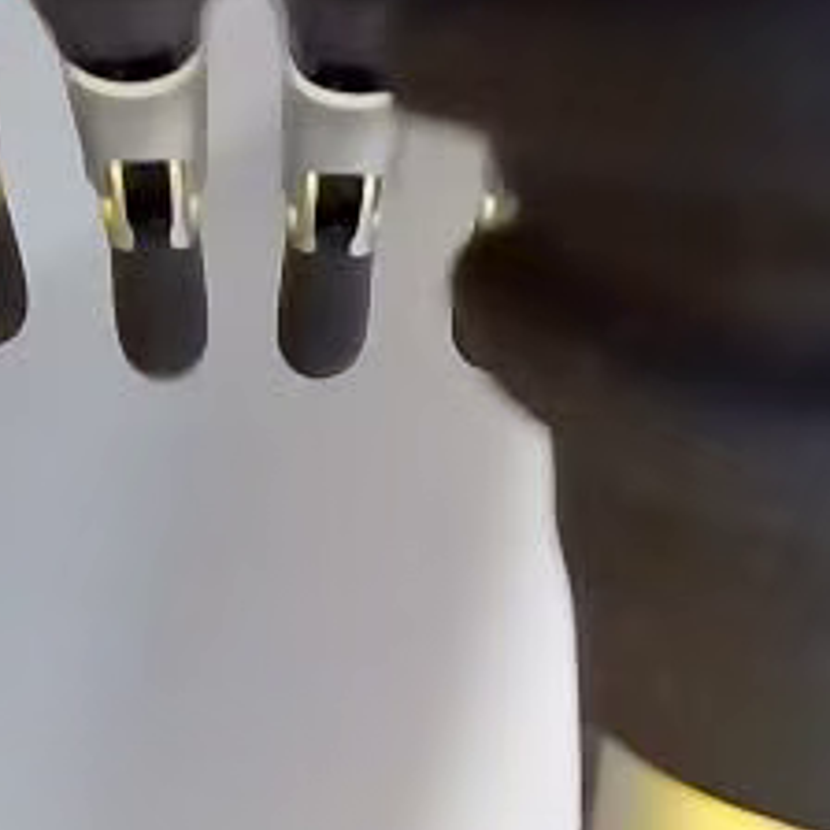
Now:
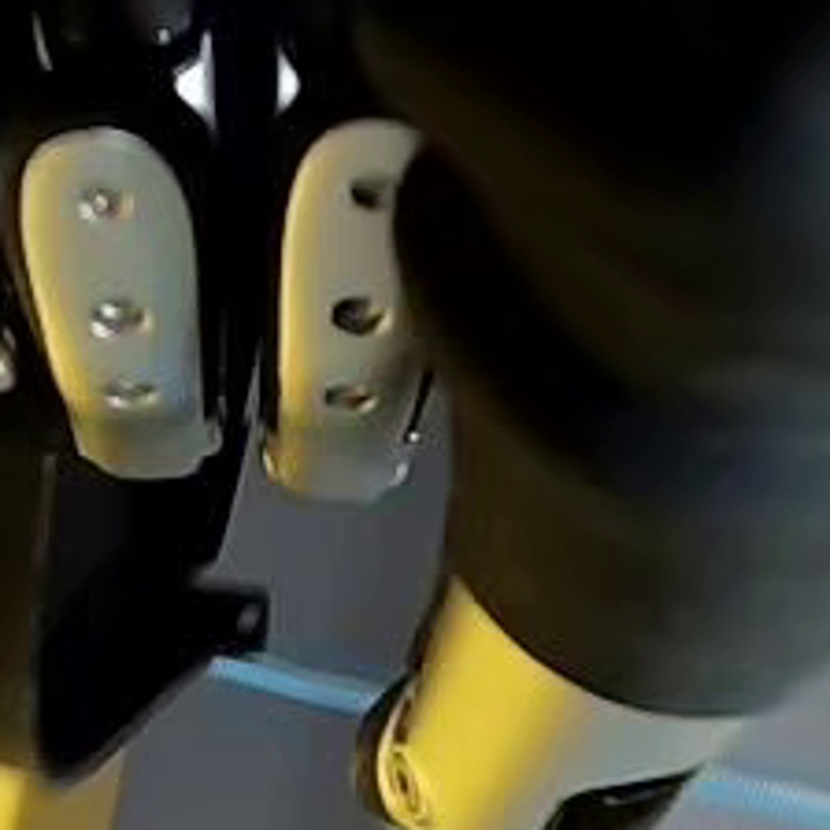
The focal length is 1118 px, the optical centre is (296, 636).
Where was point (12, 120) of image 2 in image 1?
moved
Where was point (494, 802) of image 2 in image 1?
moved
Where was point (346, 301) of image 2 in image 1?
moved
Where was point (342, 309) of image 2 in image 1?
moved
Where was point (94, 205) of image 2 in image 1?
out of view
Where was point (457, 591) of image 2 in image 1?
on the gripper
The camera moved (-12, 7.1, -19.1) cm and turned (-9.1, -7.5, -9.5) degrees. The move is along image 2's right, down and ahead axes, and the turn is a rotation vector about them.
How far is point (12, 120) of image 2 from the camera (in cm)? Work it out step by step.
Same point in image 1: it moved, so can't triangulate
Depth ~ 8.4 cm
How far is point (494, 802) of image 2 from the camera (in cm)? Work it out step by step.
Same point in image 1: it moved, so can't triangulate
Depth ~ 9.7 cm
